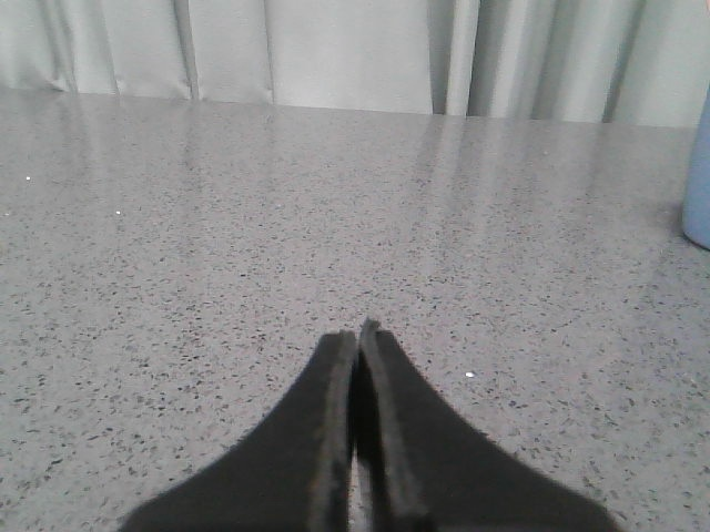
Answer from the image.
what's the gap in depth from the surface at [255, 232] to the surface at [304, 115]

27.6 centimetres farther.

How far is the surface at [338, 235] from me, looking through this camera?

It's roughly 34.5 centimetres from the lens.

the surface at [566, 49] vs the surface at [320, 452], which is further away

The surface at [566, 49] is more distant.

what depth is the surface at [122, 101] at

Approximately 62.6 centimetres.

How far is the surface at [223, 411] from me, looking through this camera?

It's about 20.3 centimetres away.

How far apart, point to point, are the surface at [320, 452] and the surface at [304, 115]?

Around 57.5 centimetres.

